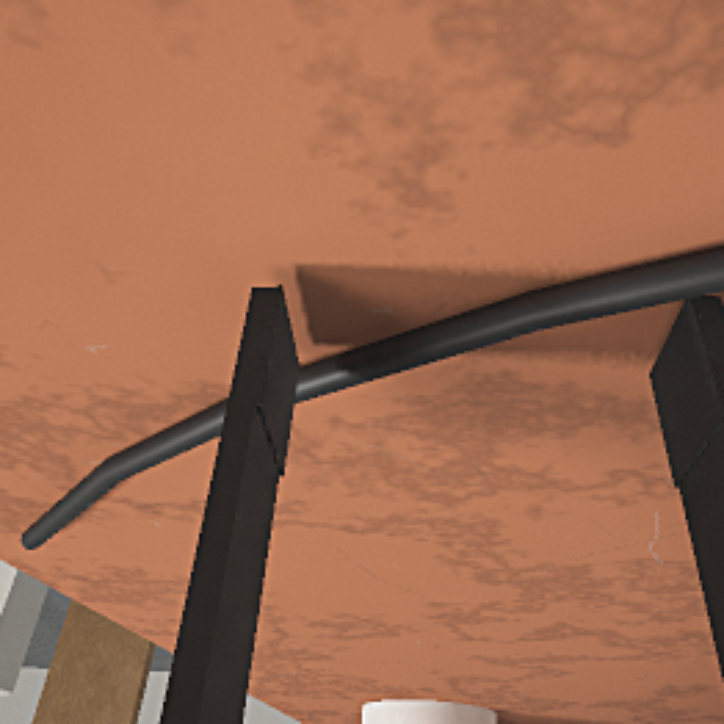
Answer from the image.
Which sits in front relative to the camera, the spot at column 460, row 341 or the spot at column 471, row 631? Format: JSON

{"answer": "spot at column 460, row 341"}

Which sits in front relative to the camera, the spot at column 175, row 308 or the spot at column 111, row 631? Format: JSON

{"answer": "spot at column 175, row 308"}

I want to know how far the spot at column 648, row 570 is from the spot at column 471, row 631. Answer in inches. Format: JSON

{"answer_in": 4.2}

What depth does the camera see the spot at column 277, row 523 at? Answer in inches. Format: JSON

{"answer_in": 8.7}

Depth estimate for the spot at column 476, row 567, please. Answer in inches. Format: JSON

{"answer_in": 9.5}

